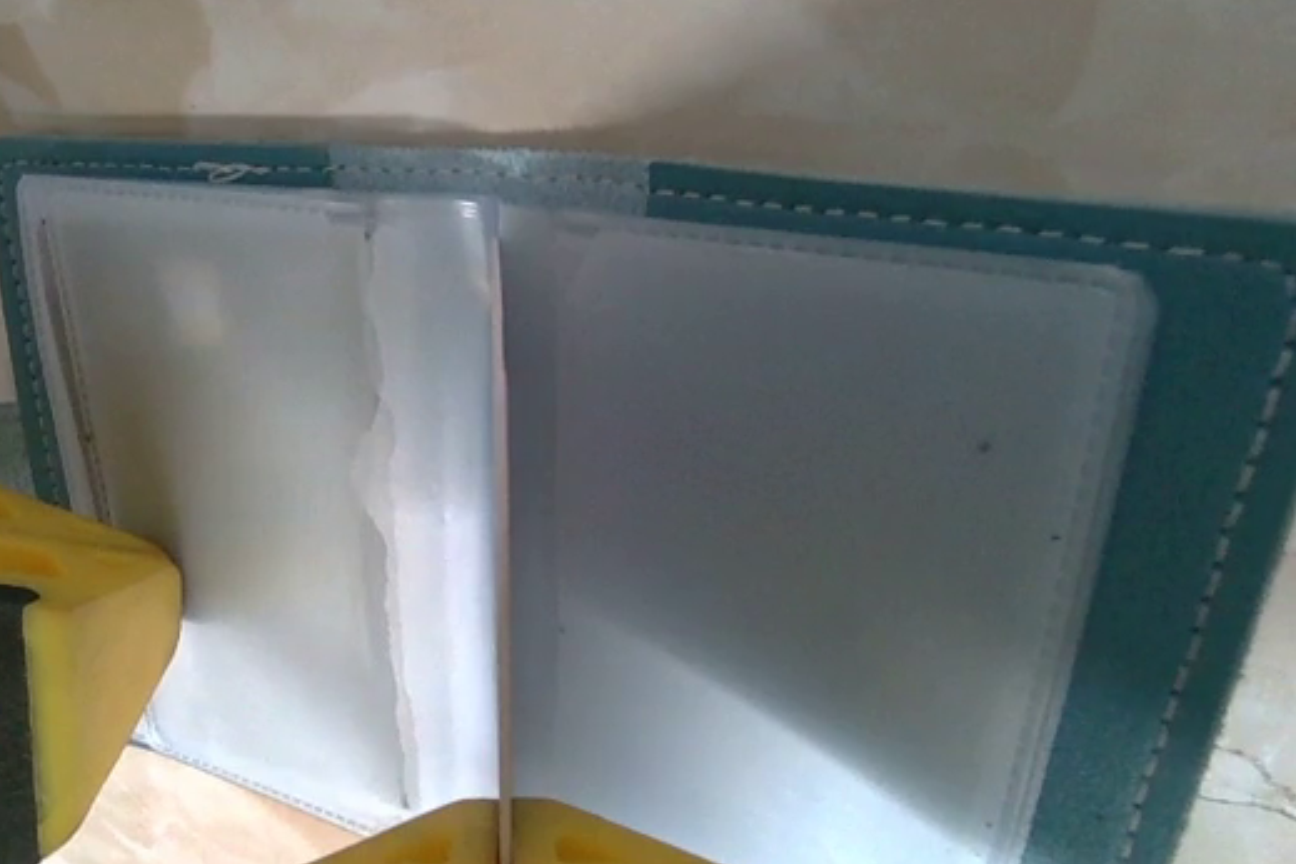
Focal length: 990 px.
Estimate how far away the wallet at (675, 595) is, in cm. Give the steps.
Real size ≈ 13.1 cm
Opposite edges: (166, 546), (1243, 650)
Size in the image = √((1243 - 166)² + (650 - 546)²) = 1082 px
Distance from the camera = focal length · real size / size in the image = 990 · 13.1 / 1082 = 12.0 cm
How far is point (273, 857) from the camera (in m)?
0.178
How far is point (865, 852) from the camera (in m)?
0.121
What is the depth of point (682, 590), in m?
0.118
